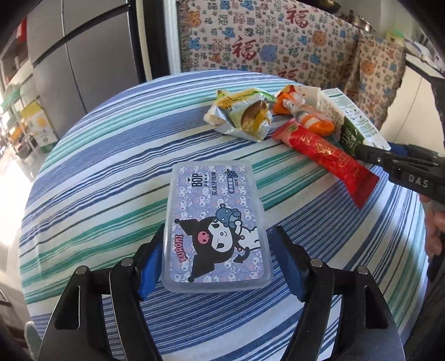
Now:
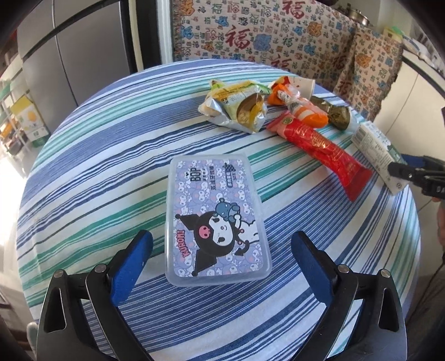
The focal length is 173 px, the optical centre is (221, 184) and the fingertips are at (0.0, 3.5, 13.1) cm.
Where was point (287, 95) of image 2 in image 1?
[292, 104]
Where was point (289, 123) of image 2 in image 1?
[294, 130]
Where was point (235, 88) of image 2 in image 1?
[239, 96]
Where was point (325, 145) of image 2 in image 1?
[330, 151]
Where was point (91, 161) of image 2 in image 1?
[96, 166]
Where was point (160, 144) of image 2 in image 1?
[165, 152]
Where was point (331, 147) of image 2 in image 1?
[337, 154]
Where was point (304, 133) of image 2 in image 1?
[309, 140]
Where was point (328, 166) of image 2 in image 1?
[334, 173]
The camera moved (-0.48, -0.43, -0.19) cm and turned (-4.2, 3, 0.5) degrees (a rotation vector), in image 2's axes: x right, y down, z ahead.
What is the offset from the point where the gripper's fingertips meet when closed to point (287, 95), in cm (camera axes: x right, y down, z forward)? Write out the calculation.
Same point in image 1: (292, 104)
Lens distortion: too large to triangulate
Estimated depth: about 20.8 cm
Right of the camera: about 9.3 cm
Down from the camera: about -12.5 cm
From the fingertips = (right, down, depth) - fingertips = (9.3, -12.5, 20.8) - (0.0, 3.5, 13.1) = (9.3, -16.0, 7.7) cm
Between the fingers? no
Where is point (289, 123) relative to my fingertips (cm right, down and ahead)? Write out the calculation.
Same point in image 1: (294, 130)
Lens distortion: too large to triangulate
Estimated depth: about 17.6 cm
Right of the camera: about 7.7 cm
Down from the camera: about -6.9 cm
From the fingertips = (right, down, depth) - fingertips = (7.7, -6.9, 17.6) - (0.0, 3.5, 13.1) = (7.7, -10.4, 4.5) cm
Between the fingers? no
